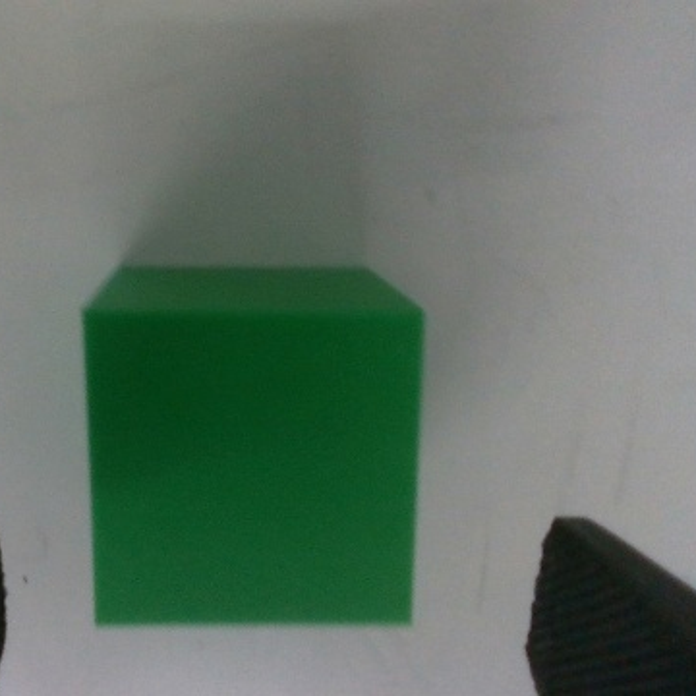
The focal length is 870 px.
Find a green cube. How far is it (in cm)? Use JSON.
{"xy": [252, 468], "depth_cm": 14.1}
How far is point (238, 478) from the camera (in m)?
0.141
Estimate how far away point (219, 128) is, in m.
0.159
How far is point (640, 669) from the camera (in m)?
0.093
